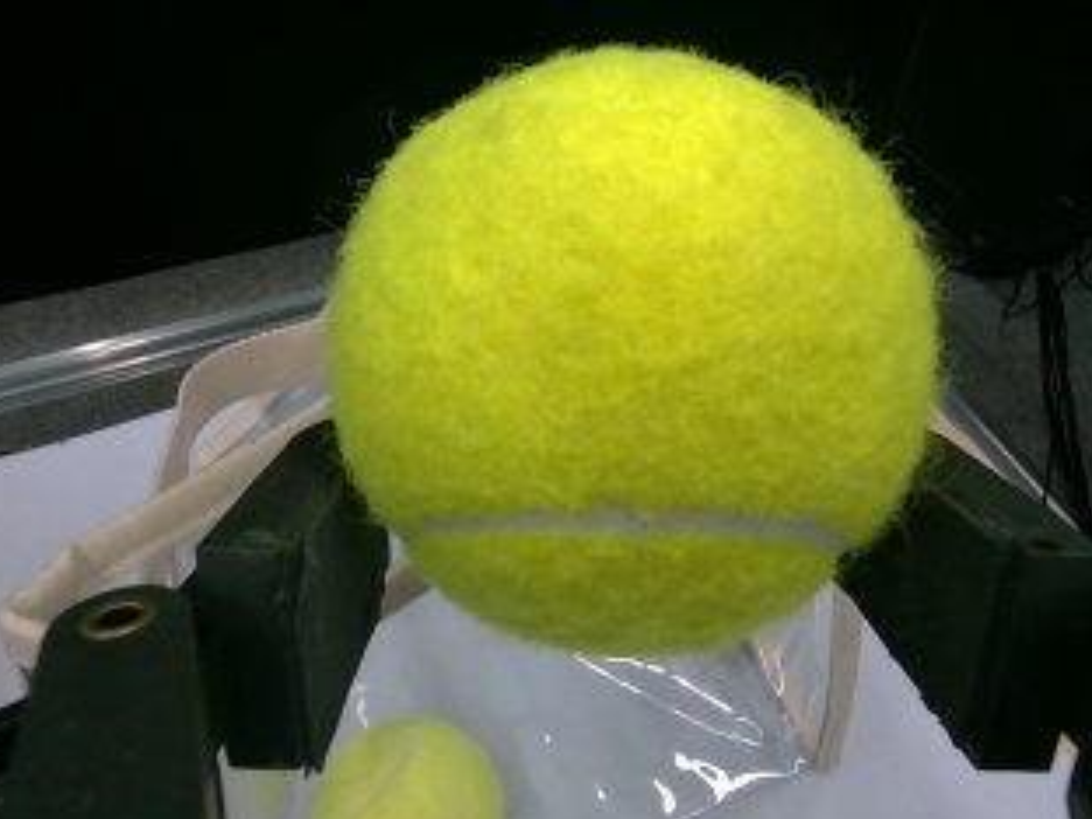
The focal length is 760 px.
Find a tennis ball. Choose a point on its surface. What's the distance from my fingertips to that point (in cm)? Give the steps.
Where the fingertips would meet: pixel (607, 477), depth ≈ 11.2 cm
Tennis ball: pixel (407, 782), depth ≈ 24.6 cm
Forward = object depth − fingertip depth = 24.6 − 11.2 = 13.4 cm
Right of the fingertips ≈ -5.4 cm
Down from the fingertips ≈ 10.9 cm
Straight-line distance = √(forward² + right² + down²) = √(13.4² + (-5.4)² + 10.9²) = 18.1 cm
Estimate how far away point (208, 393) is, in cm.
23.7
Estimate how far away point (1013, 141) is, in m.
1.34
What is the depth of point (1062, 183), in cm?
132.7
